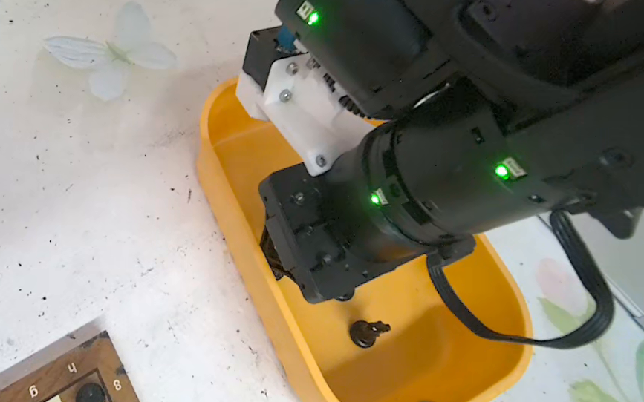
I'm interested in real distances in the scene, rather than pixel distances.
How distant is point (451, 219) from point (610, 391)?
1.047ft

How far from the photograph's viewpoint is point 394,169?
0.788 ft

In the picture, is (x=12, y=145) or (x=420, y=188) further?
(x=12, y=145)

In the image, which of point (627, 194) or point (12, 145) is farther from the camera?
point (12, 145)

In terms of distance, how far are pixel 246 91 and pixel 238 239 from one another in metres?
0.095

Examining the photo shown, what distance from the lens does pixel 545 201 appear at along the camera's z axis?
7.94 inches

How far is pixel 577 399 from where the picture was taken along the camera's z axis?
46.4cm

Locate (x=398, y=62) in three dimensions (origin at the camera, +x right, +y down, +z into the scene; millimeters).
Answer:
(26, -48, 199)

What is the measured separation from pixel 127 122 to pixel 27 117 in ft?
0.272

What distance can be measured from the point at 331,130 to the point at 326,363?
0.558 ft

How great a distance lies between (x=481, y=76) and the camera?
0.601ft

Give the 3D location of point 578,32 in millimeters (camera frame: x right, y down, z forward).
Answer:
(81, -54, 199)

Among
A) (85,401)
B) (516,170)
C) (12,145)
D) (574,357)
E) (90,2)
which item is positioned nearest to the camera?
(516,170)

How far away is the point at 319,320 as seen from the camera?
39.2cm

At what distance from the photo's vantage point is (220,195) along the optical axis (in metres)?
0.352

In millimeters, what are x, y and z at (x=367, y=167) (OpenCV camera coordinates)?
(18, -16, 250)

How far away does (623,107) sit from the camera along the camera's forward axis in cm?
15.6

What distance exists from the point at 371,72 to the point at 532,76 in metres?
0.052

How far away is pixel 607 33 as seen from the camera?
0.525ft

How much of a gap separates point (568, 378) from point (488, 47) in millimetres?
354

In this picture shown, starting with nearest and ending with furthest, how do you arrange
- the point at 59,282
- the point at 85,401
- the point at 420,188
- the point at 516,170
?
the point at 516,170 < the point at 420,188 < the point at 85,401 < the point at 59,282

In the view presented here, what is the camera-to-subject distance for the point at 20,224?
0.323 m

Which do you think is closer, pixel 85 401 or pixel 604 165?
pixel 604 165
